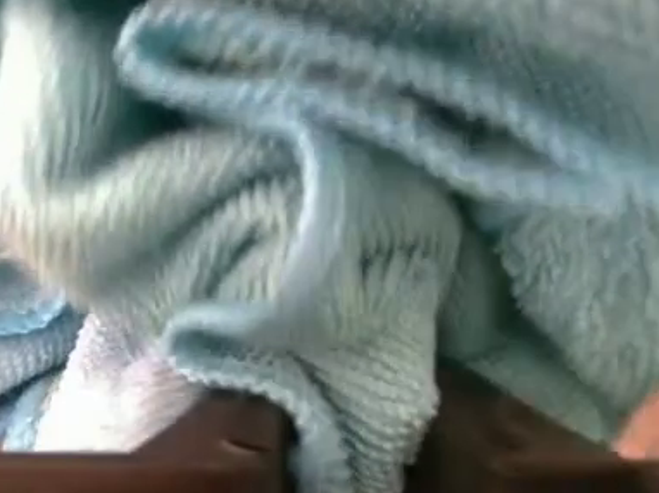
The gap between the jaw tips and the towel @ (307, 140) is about 4.4 centimetres.
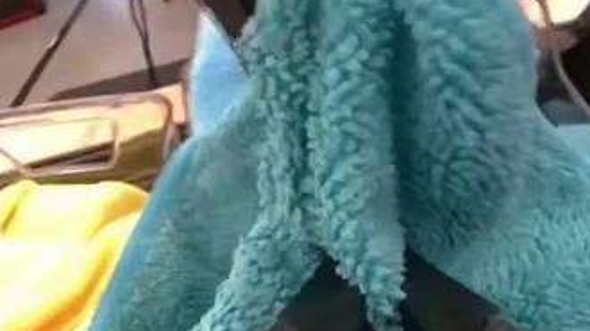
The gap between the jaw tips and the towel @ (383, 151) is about 3.2 centimetres.
